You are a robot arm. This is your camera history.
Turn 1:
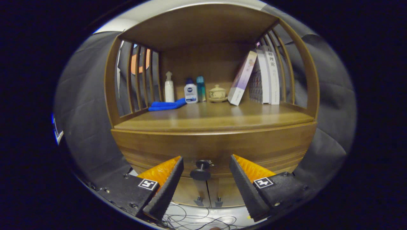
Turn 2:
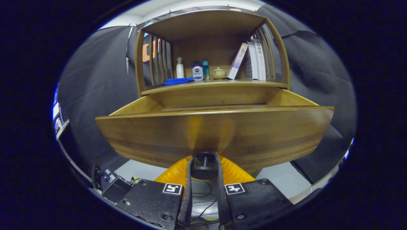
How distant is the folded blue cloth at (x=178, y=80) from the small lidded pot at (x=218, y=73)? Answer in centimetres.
22.1 cm.
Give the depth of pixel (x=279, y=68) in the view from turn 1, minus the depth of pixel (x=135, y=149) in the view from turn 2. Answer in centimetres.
7.9 cm.
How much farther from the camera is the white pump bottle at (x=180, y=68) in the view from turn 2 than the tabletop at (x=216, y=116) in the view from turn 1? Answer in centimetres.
31.7 cm.
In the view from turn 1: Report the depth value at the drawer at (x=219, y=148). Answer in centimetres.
16.7 cm.
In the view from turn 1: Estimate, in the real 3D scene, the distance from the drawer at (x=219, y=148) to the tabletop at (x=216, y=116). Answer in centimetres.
8.5 cm.
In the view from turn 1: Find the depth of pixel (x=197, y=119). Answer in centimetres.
22.1 cm.
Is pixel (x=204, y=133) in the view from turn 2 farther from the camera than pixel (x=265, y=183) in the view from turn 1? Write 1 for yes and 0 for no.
1
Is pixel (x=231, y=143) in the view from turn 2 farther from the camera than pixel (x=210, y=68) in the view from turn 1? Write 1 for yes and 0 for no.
0
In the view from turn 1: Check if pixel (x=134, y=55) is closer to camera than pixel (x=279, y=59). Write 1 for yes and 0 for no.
0
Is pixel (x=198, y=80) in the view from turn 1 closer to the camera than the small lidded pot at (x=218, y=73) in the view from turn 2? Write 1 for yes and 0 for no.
1
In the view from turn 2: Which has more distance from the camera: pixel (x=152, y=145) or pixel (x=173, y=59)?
Pixel (x=173, y=59).
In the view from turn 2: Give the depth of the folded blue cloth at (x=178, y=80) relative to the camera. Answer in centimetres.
48.9 cm.
